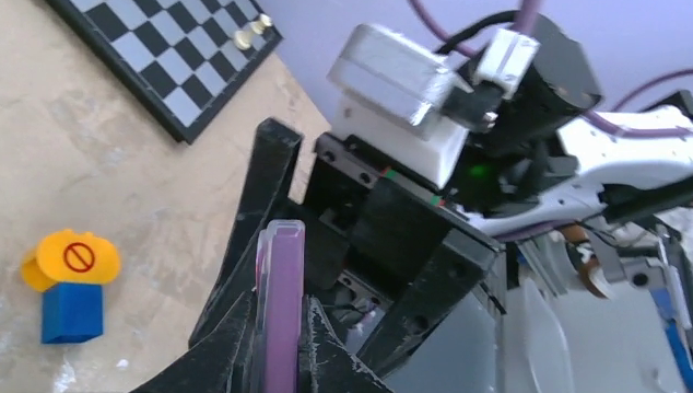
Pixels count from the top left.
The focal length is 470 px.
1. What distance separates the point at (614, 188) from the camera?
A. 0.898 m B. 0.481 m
B
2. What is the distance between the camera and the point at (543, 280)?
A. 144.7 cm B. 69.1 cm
A
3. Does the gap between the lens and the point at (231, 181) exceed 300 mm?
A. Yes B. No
A
